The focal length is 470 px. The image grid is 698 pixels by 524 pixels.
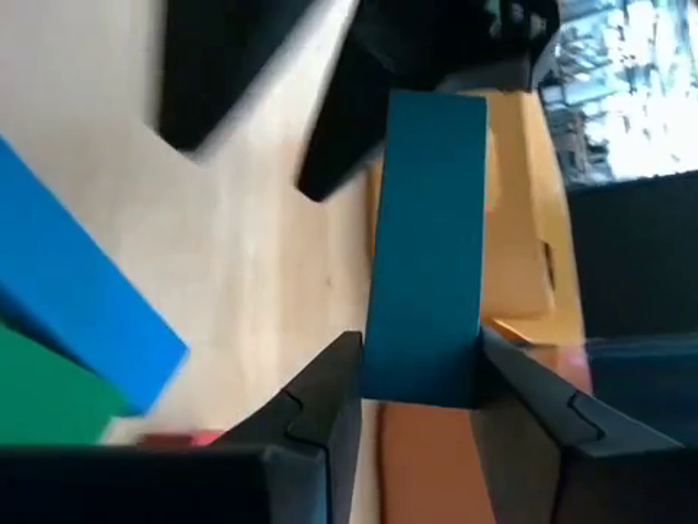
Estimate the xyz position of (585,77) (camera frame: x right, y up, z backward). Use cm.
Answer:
(191.3, 149.0, -372.8)

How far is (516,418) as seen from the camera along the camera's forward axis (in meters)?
0.070

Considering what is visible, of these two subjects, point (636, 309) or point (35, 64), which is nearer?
point (35, 64)

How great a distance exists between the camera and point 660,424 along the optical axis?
3.842 ft

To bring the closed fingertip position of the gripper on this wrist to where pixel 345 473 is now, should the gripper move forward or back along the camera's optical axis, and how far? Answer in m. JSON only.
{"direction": "back", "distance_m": 0.031}

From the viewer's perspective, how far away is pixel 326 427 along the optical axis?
6.3 cm

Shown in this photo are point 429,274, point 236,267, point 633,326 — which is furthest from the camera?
point 633,326

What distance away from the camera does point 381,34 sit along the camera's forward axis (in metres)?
0.143

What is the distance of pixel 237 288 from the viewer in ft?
0.711

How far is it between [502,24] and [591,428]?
134 mm

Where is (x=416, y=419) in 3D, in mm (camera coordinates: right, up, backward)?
(43, -101, -300)

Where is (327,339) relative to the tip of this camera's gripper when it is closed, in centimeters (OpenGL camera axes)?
(-2.7, -2.7, -16.8)

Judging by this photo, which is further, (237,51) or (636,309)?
(636,309)

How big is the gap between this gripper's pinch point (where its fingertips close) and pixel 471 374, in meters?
0.020

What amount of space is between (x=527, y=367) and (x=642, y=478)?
0.127 feet

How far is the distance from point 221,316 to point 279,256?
0.174ft

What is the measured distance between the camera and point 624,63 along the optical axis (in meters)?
3.577

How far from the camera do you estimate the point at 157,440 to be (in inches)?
6.65

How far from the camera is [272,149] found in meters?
0.253

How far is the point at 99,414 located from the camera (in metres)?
0.133

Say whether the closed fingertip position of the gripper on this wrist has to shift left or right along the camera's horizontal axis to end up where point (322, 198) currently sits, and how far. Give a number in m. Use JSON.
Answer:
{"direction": "left", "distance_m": 0.023}

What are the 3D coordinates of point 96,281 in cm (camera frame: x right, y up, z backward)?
(-7.4, -0.6, -14.2)

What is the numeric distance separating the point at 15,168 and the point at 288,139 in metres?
0.159

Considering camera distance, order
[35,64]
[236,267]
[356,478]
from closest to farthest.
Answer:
[35,64]
[236,267]
[356,478]

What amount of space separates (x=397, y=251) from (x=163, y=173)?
4.81 inches

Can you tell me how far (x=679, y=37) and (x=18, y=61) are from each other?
14.587 feet

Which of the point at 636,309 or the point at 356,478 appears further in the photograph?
the point at 636,309
